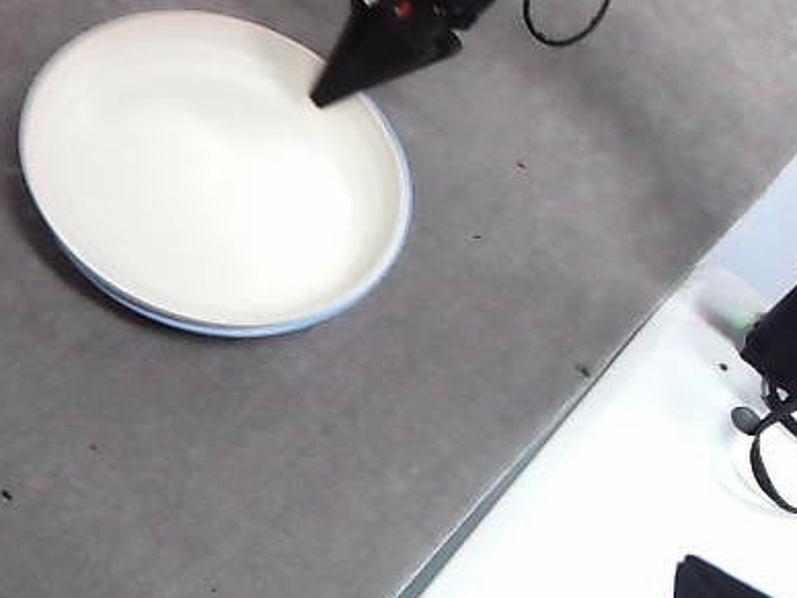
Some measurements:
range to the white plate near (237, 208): 52.8 cm
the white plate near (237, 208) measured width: 21.9 cm
